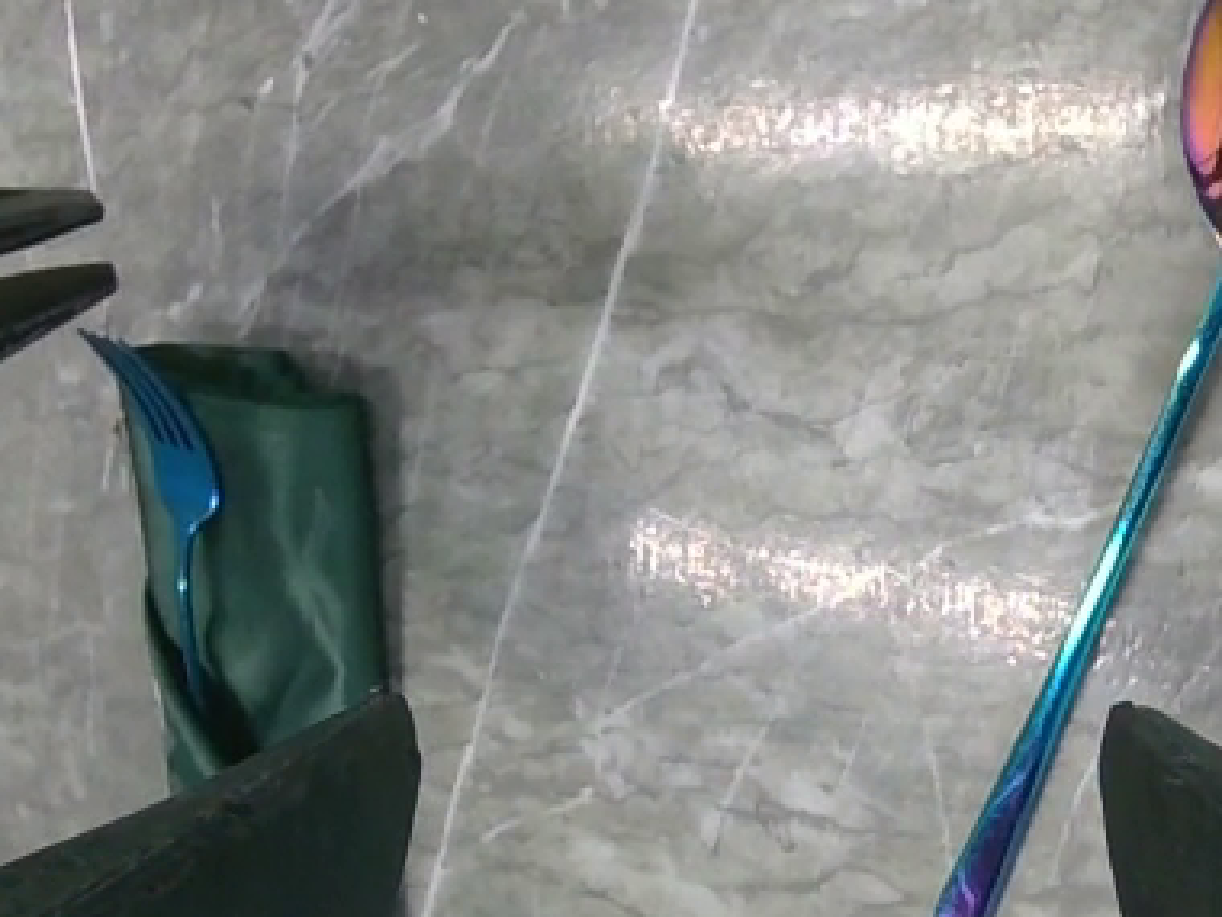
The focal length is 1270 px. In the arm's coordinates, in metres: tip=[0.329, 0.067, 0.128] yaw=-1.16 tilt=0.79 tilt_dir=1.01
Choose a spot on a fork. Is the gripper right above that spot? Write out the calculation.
Fork: at (188, 481)
Spot straight below the gripper: (1068, 546)
Offset right in the picture ≈ -0.235 m
Offset up in the picture ≈ -0.003 m
Picture right, in the arm's axes = (cos(yaw), sin(yaw)) = (cos(-1.16), sin(-1.16)) = (0.399, -0.917)
Picture up, in the arm's axes = (-sin(yaw), cos(yaw)) = (0.917, 0.399)
Move = offset right × picture right + offset up × picture up = -0.235 × (0.399, -0.917) + (-0.003) × (0.917, 0.399) = (-0.097, 0.214) m
Target = tip + move = (0.329, 0.067) + (-0.097, 0.214) = (0.232, 0.281) m
Length of the move = √((-0.097)² + 0.214²) = 0.235 m
Lined up (within 0.02 m)? 0.235 ≥ 0.02, so no
